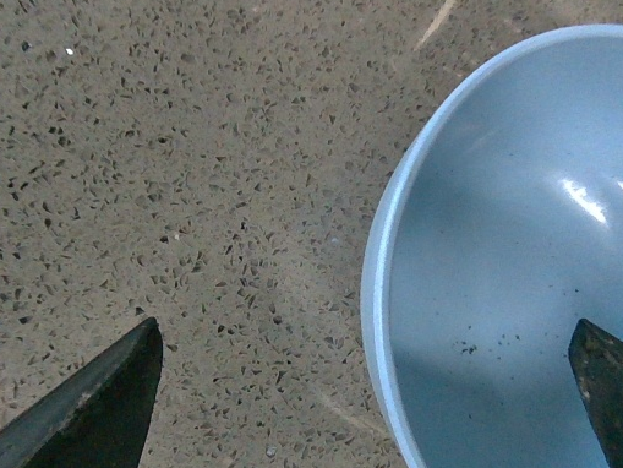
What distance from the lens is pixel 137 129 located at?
0.465 feet

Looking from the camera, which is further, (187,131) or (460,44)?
(460,44)

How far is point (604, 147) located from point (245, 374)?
0.132m

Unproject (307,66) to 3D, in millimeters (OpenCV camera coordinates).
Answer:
(-1, -53, 156)

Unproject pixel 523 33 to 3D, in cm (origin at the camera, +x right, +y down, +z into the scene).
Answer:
(7.8, -7.4, 17.8)

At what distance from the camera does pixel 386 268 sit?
3.66 inches

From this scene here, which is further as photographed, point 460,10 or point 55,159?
point 460,10

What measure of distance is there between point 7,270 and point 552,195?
168 millimetres

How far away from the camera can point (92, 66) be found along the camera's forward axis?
140mm

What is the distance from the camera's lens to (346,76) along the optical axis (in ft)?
0.522

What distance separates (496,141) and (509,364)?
0.073m

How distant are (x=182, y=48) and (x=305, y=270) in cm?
7.7

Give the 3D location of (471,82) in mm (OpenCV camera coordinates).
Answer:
(33, -31, 100)

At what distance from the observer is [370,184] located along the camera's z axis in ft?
0.516

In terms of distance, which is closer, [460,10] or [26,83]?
[26,83]

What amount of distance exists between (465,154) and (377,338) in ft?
0.261

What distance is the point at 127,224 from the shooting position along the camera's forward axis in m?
0.138

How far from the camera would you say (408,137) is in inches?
6.39

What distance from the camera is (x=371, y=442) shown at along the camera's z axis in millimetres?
149

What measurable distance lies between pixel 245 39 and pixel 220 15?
10 mm

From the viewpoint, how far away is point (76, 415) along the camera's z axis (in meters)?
0.070
